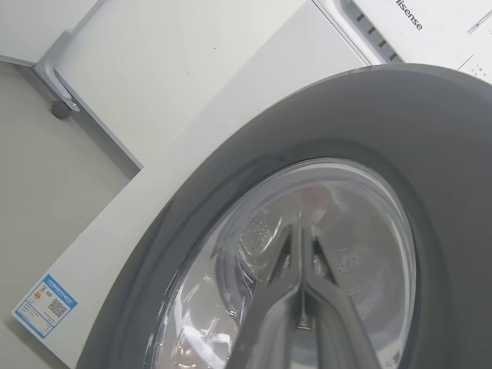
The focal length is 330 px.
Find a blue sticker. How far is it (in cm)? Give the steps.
Location: (44, 305)
Edges: (30, 292), (60, 321)
Size in the image = √((60 − 30)² + (321 − 292)²) = 42 px
Actual size ≈ 6.0 cm
Distance from the camera = focal length × actual size ÷ size in the image = 330 × 6.0 ÷ 42 = 47.1 cm
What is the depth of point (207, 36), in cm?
86.0
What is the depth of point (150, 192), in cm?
43.6
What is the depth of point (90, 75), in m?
0.928
